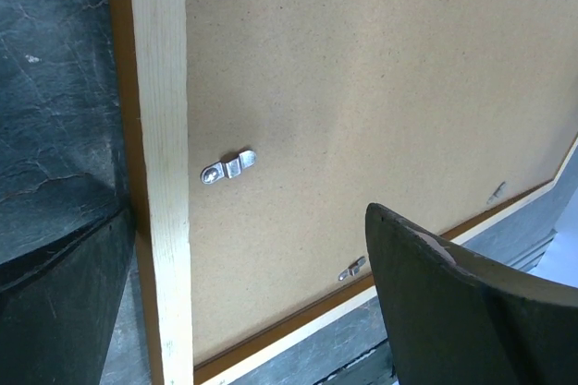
Find: distance between gripper tips and the brown backing board at (389, 57). In millimetres, please. Roughly is fine. -> 102 millimetres
Tell me how much farther the gripper must advance to line up with the small metal clip at (221, 170). In millimetres, please. Roughly is fine. -> 19 millimetres
What's the sideways correction so the jaws line up with the small metal clip at (221, 170)? In millimetres, please. Roughly is fine. -> Left by 11 millimetres
